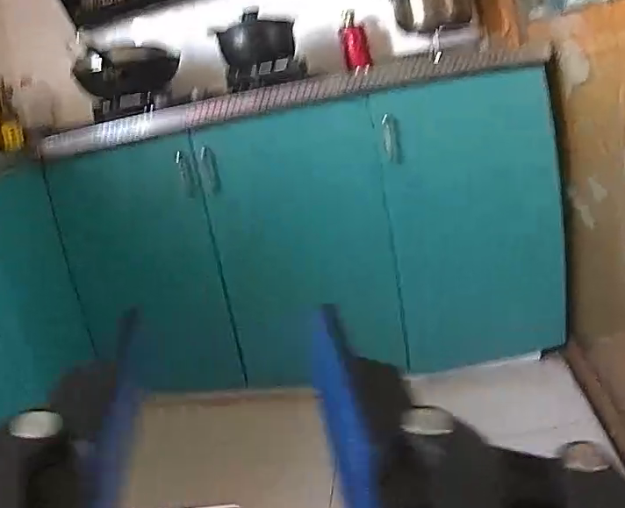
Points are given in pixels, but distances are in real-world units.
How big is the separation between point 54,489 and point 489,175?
122.9 centimetres

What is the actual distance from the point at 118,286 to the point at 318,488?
0.726 meters

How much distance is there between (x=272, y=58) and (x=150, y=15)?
0.525 metres

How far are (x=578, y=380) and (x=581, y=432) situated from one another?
0.200 meters

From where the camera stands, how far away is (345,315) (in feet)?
4.368

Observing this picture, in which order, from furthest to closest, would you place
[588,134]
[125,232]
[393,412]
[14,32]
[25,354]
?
[14,32]
[125,232]
[25,354]
[588,134]
[393,412]

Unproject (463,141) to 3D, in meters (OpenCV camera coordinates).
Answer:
(0.346, -0.244, 1.172)

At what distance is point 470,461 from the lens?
0.250ft

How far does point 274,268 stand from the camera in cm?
130.7

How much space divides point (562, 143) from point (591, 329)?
0.442 m

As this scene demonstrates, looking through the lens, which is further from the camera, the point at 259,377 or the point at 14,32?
the point at 14,32

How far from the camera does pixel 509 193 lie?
1.203m

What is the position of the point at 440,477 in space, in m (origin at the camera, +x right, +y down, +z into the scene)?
(0.019, 0.033, 0.074)

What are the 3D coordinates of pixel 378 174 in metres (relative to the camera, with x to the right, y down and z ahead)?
(0.152, -0.178, 1.213)

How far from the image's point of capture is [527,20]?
1.243 metres

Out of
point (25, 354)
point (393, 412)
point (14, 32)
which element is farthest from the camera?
point (14, 32)

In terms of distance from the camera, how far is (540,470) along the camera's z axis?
78 mm

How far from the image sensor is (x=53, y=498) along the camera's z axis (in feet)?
0.208

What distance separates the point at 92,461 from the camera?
7.1 cm

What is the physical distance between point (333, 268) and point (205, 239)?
315 mm

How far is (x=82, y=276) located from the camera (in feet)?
4.458

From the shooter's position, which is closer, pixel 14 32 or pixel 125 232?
pixel 125 232
